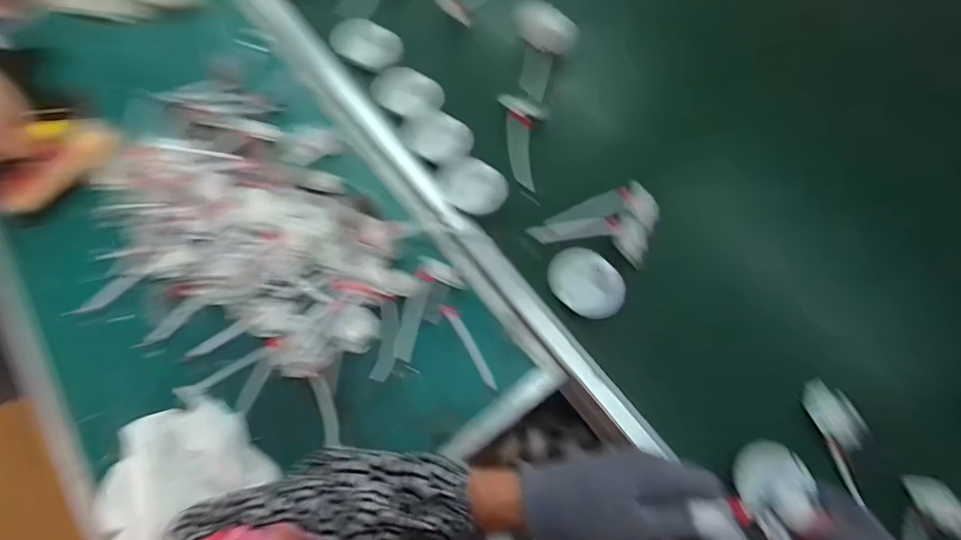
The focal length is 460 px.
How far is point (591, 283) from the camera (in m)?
0.535
